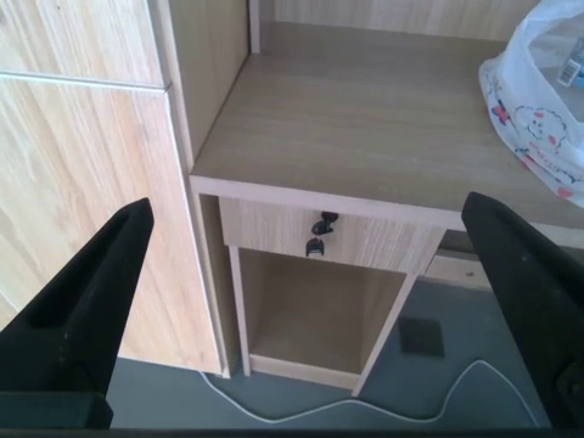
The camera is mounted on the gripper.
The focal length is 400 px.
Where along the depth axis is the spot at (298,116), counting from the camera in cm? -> 57.6 centimetres
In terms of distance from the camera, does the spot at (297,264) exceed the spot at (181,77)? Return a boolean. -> True
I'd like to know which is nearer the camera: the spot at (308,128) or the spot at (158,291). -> The spot at (308,128)
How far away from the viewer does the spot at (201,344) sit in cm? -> 82.2 centimetres
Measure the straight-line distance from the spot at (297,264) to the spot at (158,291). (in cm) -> 46.1 centimetres
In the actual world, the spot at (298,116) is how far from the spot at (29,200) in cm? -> 40.6 centimetres
